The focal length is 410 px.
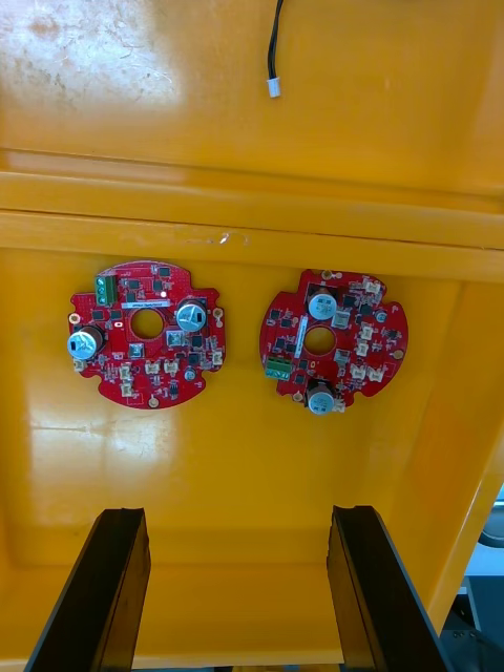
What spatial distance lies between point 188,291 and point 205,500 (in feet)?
0.548

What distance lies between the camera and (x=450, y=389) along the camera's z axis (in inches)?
10.52

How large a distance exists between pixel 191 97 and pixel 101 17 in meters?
0.053

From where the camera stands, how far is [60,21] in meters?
0.192

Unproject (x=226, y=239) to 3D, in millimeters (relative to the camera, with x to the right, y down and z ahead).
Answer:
(-7, -36, 174)

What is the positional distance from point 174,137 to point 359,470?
10.28 inches

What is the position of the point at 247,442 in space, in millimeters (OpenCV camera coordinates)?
(4, 83, 293)

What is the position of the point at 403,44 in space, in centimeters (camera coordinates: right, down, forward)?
(8.2, -14.3, 20.7)

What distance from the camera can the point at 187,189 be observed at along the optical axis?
0.167m

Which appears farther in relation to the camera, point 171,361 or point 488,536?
point 488,536

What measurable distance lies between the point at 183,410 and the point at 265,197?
0.163 m

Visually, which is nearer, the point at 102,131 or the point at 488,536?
the point at 102,131

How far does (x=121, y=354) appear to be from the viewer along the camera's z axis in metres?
0.249

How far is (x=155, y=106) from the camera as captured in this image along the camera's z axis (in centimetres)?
21.0

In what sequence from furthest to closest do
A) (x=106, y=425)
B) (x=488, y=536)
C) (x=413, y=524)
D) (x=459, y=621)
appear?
(x=459, y=621), (x=488, y=536), (x=413, y=524), (x=106, y=425)

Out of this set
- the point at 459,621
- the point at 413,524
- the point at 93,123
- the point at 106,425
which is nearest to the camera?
the point at 93,123

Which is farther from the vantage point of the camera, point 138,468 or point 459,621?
point 459,621

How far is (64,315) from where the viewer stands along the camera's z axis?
248 millimetres

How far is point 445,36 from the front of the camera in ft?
0.678

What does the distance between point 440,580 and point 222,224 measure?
0.889 ft

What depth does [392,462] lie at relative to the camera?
0.310 m

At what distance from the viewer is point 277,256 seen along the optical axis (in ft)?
0.585

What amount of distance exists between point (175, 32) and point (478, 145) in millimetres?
172
